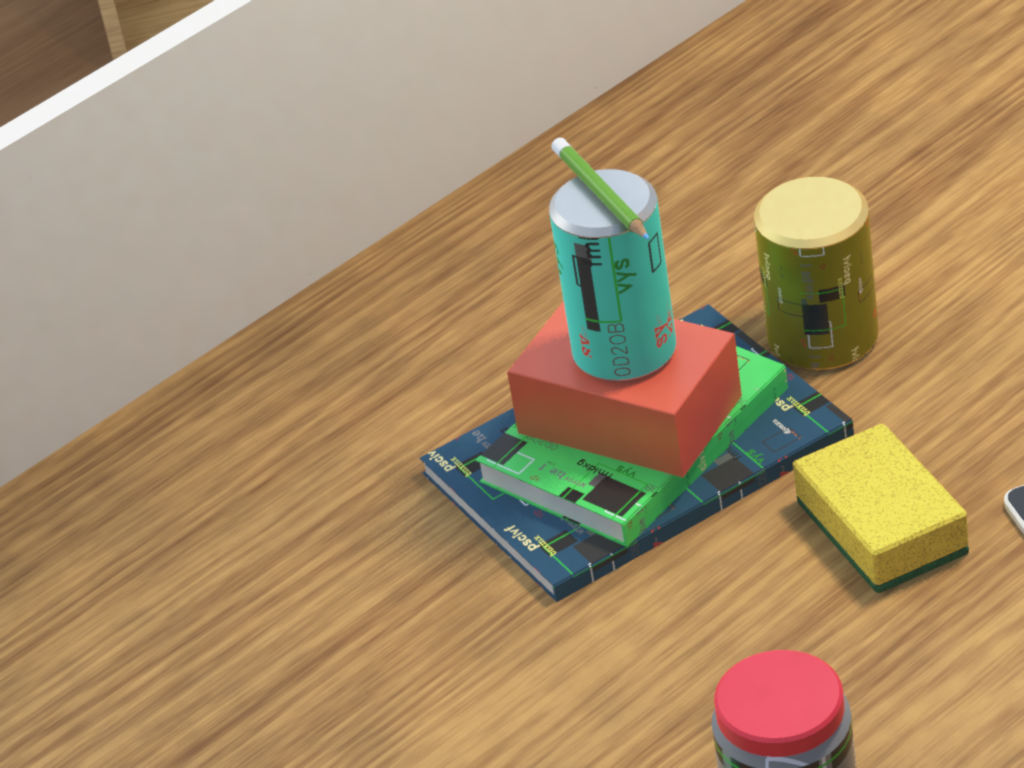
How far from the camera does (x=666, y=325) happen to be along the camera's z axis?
81.18 inches

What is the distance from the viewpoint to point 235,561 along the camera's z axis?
2.13m

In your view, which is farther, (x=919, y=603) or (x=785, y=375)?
(x=785, y=375)

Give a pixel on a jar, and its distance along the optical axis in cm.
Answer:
[782,714], 182.6 cm

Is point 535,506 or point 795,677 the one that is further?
point 535,506

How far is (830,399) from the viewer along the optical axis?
2.17 meters

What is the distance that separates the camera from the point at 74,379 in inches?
87.37

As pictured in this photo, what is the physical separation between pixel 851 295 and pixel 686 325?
12.0cm

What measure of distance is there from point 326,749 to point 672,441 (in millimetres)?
288

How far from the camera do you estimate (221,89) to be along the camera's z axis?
2.20 metres

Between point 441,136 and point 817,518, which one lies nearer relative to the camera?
point 817,518

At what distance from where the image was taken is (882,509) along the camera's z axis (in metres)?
2.03

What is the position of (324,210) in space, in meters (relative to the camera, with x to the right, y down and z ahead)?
(-0.131, -0.121, 2.315)

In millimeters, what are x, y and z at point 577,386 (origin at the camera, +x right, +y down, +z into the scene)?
(41, 2, 2076)

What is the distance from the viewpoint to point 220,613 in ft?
6.86

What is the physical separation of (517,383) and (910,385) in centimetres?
26.5

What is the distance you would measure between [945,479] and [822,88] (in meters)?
0.44

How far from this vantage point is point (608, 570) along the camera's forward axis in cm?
206.9
